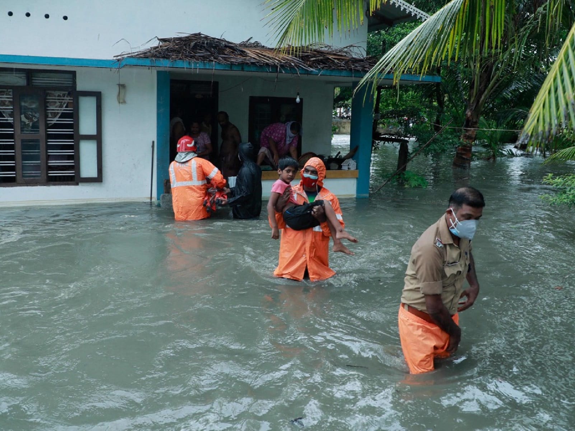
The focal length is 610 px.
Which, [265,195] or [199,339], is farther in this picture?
[265,195]

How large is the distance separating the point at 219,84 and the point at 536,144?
37.3 feet

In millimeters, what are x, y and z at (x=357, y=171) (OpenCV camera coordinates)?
(1523, -962, 13309)

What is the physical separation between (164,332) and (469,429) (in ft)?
9.33

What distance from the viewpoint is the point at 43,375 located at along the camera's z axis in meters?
4.76

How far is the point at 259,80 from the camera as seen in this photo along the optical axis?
14.6 metres

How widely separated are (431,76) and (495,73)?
3332mm

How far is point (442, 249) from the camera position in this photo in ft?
13.8

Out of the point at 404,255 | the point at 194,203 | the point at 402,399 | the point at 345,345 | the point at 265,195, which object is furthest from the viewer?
the point at 265,195

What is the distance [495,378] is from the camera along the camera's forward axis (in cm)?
480

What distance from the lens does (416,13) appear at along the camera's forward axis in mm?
11918

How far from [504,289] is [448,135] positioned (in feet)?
27.5

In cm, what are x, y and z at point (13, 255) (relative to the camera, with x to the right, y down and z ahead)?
(-363, 53, 809)

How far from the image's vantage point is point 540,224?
1092cm

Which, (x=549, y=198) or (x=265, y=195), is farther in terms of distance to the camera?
(x=265, y=195)

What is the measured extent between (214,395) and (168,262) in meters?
3.65

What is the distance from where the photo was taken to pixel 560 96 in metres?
3.43

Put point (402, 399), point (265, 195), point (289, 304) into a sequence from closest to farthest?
point (402, 399)
point (289, 304)
point (265, 195)

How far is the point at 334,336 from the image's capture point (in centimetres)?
566

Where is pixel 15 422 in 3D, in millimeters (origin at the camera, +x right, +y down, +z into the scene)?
(-1838, 1401, 4127)

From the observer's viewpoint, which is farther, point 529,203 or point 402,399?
point 529,203

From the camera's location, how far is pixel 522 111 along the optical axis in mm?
16659

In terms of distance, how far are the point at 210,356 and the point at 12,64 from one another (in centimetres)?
757
